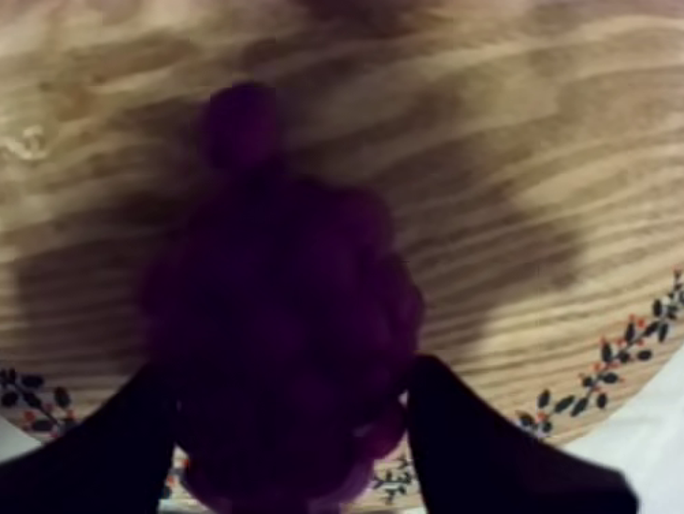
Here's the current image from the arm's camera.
point (605, 127) depth value (cm) ... 13.3
point (643, 491) distance to camera (cm) ... 22.2
point (475, 212) observed depth (cm) ... 13.8
dist point (189, 78) to point (643, 491) (cm) ... 27.2
point (250, 92) observed depth (cm) ... 11.7
viewer distance to point (0, 310) (cm) ... 12.5
point (189, 78) camera distance (cm) ... 11.5
